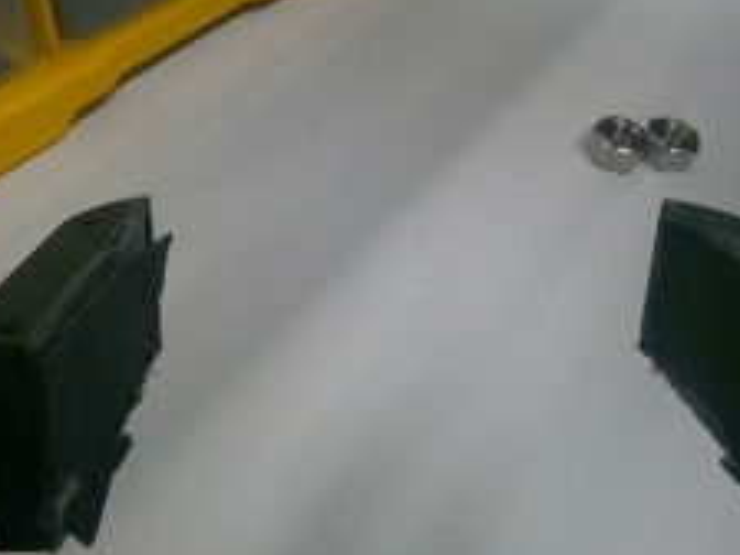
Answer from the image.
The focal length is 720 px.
### How much is the width of the nut @ (x=616, y=140) in millimetres?
24

### Where along the depth axis is the nut @ (x=616, y=140), counting from the camera in millimetres?
286

